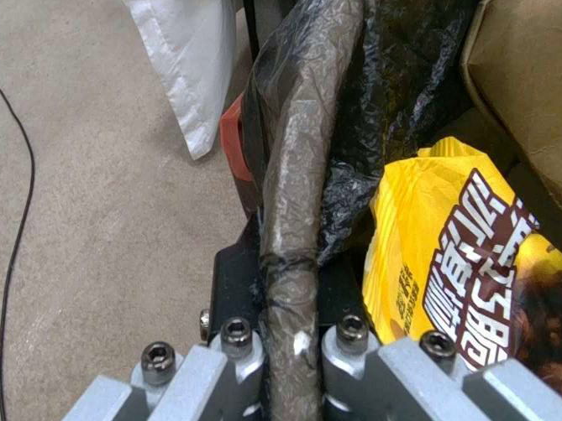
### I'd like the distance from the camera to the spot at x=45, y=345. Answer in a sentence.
It's roughly 612 millimeters from the lens.

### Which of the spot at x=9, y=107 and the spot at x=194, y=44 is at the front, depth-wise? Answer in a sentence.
That's the spot at x=194, y=44.

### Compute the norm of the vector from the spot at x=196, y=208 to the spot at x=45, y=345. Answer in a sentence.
The distance is about 296 millimeters.

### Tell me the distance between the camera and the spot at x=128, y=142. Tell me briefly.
Roughly 843 millimeters from the viewpoint.

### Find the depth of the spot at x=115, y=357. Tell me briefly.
594 millimeters from the camera.

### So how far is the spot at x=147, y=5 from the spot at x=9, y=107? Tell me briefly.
About 547 millimeters apart.

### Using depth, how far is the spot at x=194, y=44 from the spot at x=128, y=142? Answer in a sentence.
It's about 251 millimeters.

